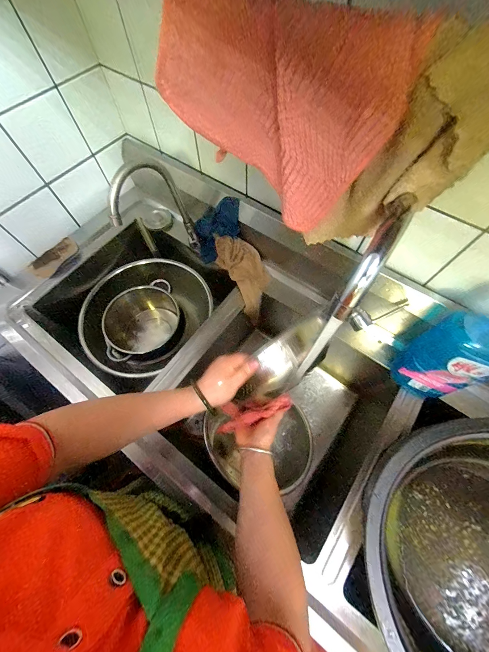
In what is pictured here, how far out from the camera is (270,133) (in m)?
0.307

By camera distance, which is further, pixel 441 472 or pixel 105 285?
pixel 105 285

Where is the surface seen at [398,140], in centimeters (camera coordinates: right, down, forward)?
(15.1, -18.2, 24.9)

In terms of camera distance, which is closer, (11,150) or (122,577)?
(122,577)

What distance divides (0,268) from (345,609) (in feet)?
3.422

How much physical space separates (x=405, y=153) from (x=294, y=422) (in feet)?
2.019

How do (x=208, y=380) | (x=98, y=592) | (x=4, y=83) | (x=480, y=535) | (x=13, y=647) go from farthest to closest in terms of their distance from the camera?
(x=4, y=83)
(x=480, y=535)
(x=208, y=380)
(x=98, y=592)
(x=13, y=647)

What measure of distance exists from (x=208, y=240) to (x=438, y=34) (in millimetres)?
557

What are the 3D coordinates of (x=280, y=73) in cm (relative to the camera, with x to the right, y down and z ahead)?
(3.4, -23.9, 24.0)

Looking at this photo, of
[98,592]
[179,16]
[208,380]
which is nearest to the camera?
[98,592]

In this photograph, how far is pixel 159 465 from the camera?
50.6 centimetres

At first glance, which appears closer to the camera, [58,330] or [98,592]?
[98,592]

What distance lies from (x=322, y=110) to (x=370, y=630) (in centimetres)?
71.0

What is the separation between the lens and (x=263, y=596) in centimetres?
28.4

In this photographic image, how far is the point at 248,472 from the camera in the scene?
409 millimetres

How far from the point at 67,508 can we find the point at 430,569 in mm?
616

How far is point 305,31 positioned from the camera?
0.711ft

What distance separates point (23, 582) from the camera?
16.0cm

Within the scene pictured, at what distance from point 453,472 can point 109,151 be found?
1143 mm

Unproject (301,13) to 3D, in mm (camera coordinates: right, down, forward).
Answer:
(48, -261, 212)

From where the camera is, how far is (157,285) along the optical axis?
78.1 centimetres

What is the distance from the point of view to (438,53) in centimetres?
19.6

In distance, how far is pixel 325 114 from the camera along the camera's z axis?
0.825 ft
